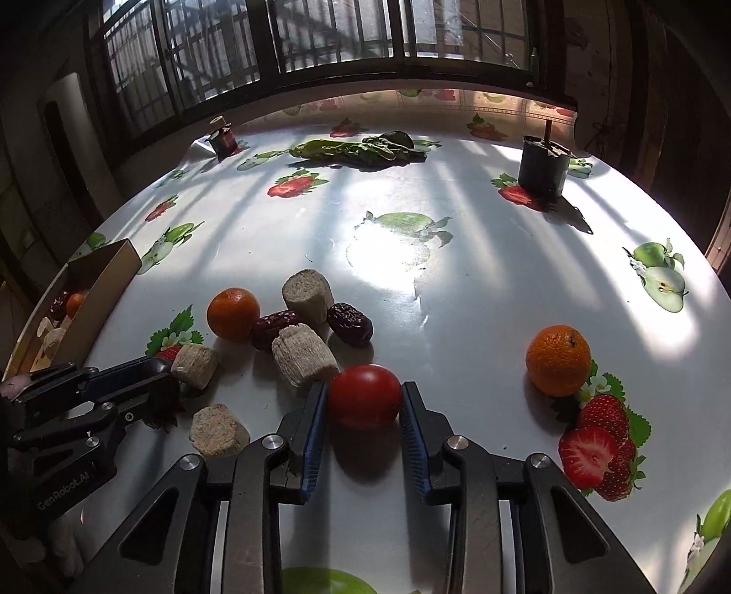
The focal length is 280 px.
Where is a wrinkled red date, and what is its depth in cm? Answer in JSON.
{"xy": [267, 326], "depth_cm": 13.8}
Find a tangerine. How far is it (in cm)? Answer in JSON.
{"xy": [559, 355], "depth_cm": 9.8}
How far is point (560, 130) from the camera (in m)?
0.34
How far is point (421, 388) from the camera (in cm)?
12.6
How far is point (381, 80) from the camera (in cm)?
79.5
